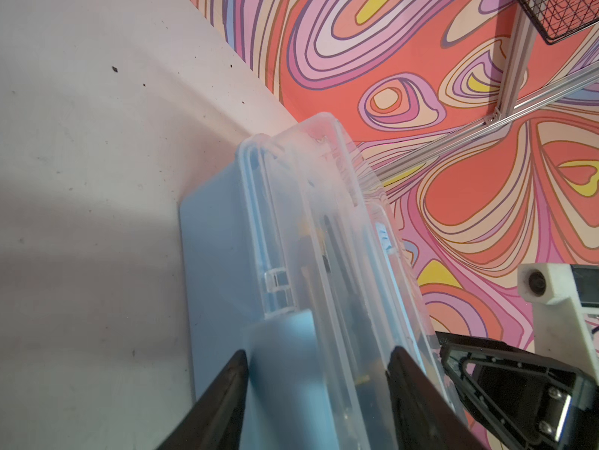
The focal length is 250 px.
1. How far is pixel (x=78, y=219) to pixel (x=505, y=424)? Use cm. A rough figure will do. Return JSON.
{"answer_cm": 28}
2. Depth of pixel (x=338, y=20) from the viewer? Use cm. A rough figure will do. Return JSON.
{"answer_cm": 41}
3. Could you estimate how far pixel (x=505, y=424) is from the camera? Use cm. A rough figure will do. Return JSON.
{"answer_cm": 16}
